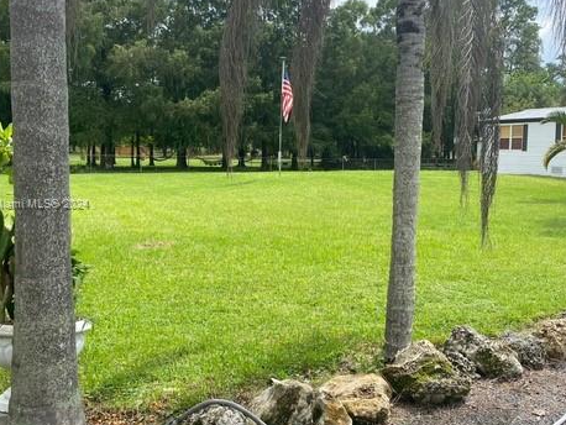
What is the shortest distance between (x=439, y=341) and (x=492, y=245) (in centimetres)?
453

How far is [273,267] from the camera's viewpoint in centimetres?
717

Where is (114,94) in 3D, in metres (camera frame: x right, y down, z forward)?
(-10.76, -7.56, 37.48)

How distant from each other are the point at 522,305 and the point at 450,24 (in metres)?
2.79

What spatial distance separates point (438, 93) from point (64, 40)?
9.61ft

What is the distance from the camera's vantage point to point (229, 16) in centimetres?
359

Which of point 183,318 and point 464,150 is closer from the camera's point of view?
point 464,150

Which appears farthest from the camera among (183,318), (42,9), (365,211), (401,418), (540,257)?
(365,211)

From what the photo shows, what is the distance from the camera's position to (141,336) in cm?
454

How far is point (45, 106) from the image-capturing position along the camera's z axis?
231 centimetres

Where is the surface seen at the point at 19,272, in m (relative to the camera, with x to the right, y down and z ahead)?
(-1.07, 0.24, 2.42)

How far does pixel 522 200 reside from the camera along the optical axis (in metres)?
15.2

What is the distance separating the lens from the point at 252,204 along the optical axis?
553 inches

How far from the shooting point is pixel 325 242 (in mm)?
8891

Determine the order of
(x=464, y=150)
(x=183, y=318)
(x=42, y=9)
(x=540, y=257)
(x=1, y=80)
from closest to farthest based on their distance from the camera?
(x=42, y=9)
(x=464, y=150)
(x=183, y=318)
(x=540, y=257)
(x=1, y=80)

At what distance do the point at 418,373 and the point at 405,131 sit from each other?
1.52 metres

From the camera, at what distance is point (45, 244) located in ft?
7.84

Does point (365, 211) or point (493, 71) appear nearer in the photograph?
point (493, 71)

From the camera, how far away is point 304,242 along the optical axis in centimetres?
887

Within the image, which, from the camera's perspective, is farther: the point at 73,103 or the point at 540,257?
the point at 73,103

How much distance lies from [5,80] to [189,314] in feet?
107

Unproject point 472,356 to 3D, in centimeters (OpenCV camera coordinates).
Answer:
(121, 92, 362)

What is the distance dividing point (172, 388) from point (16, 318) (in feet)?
4.22
